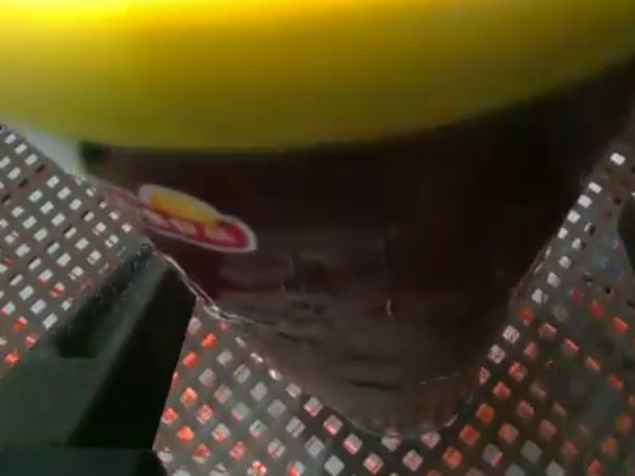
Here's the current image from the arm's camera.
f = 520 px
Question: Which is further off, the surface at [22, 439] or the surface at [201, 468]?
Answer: The surface at [201, 468].

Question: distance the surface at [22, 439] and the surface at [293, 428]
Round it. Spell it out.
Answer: Fifteen centimetres.

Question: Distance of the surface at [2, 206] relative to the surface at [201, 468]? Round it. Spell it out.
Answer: Seventeen centimetres.

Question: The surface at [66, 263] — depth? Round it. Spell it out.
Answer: Twenty-five centimetres.

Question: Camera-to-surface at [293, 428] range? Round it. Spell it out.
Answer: Twenty-one centimetres.

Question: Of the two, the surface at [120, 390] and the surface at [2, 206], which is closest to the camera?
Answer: The surface at [120, 390].

